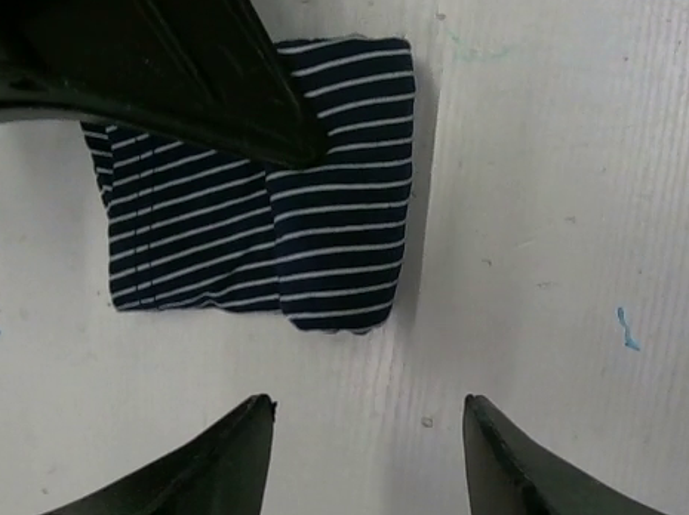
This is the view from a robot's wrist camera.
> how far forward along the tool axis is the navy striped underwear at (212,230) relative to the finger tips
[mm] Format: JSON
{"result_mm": 85}
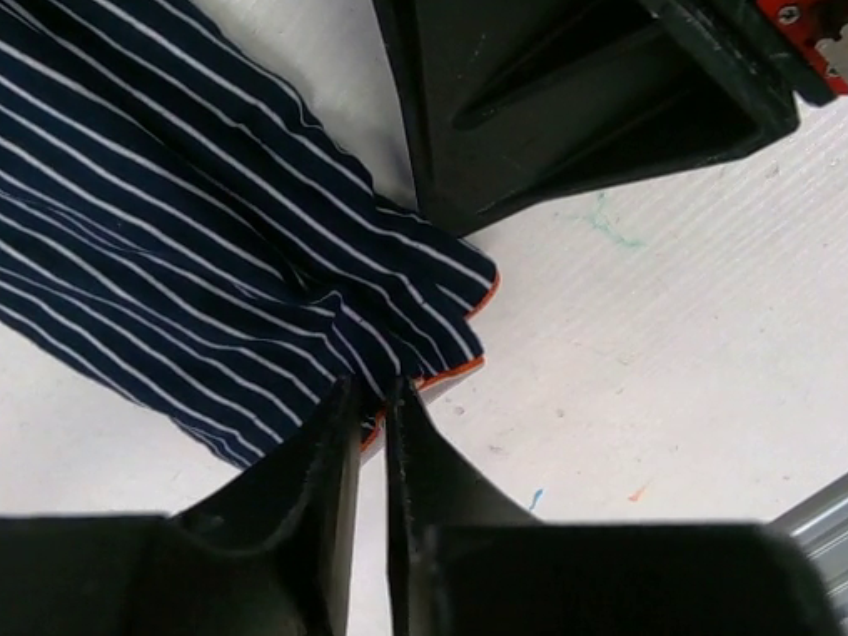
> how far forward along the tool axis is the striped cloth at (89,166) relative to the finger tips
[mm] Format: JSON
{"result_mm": 28}
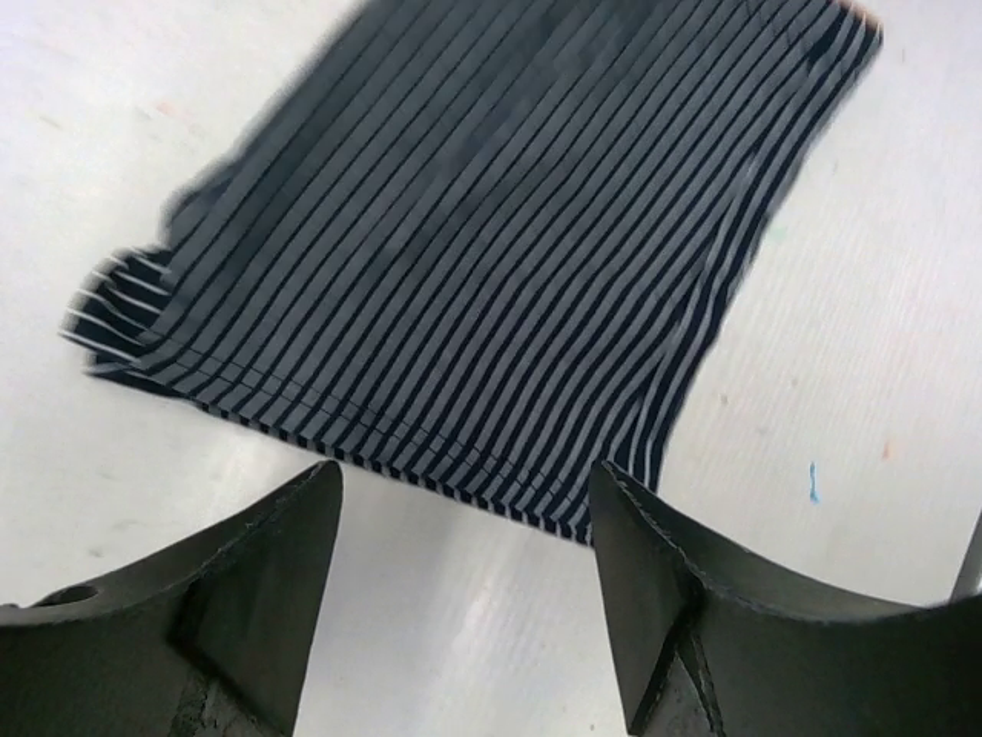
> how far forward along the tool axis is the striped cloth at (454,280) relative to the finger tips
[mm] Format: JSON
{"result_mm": 89}
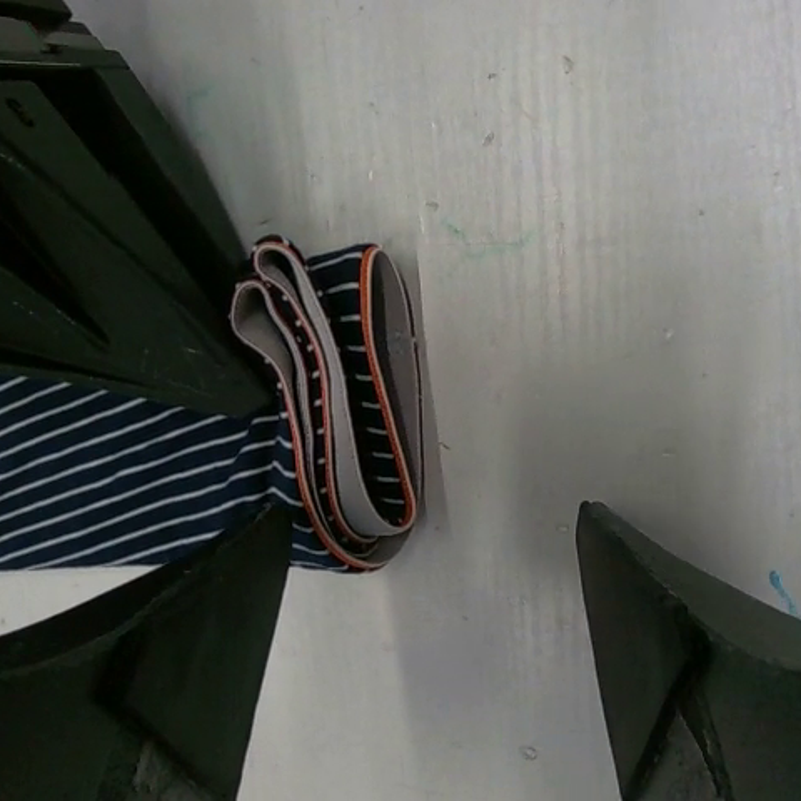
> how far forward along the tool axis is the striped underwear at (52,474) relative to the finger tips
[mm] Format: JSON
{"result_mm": 44}
